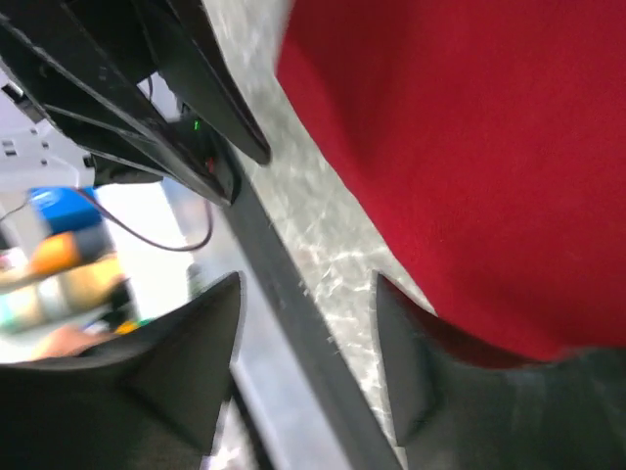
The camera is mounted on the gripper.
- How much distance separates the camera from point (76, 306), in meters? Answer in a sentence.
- From where the picture was taken, point (76, 306) is about 2.326 meters away.
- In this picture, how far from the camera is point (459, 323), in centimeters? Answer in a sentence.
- Along the camera's viewing axis, point (459, 323) is 18.5 centimeters out.
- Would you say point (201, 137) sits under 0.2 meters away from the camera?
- Nope
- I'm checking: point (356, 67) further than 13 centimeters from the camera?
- Yep
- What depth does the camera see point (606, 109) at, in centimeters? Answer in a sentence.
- The estimated depth of point (606, 109) from the camera is 10.6 centimeters.
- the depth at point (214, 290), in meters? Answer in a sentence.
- The camera sees point (214, 290) at a depth of 0.120 meters.
